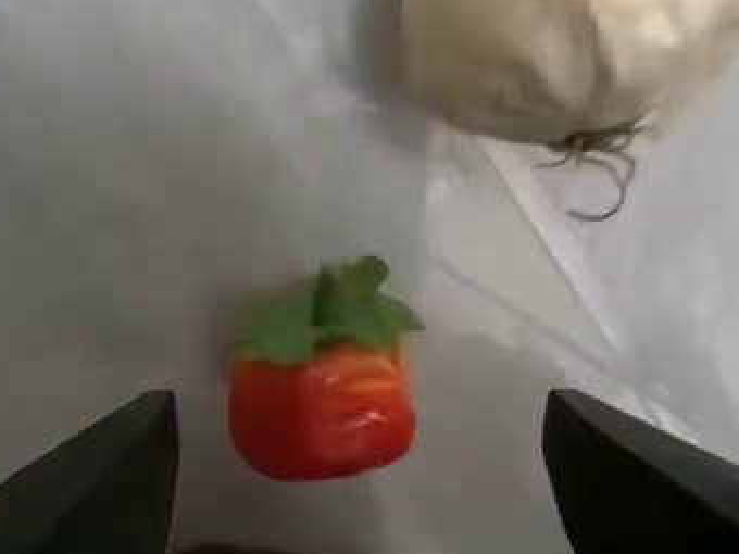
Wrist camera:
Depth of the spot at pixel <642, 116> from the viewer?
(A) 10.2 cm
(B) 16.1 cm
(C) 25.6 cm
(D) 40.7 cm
(A)
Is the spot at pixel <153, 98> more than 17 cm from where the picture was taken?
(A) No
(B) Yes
(A)
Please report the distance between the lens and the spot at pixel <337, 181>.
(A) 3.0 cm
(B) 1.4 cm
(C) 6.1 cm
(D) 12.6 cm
(D)
